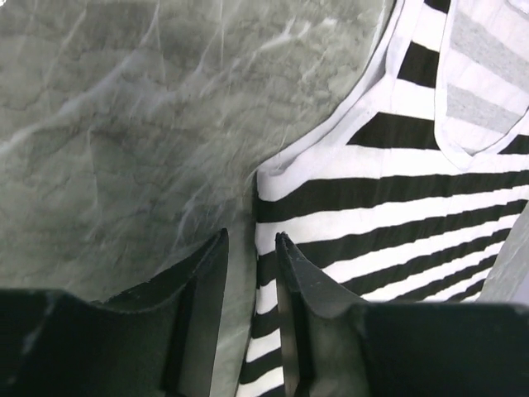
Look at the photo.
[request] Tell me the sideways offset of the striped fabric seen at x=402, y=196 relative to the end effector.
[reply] Right: 0.103 m
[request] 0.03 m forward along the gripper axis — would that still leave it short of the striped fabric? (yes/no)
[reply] Yes
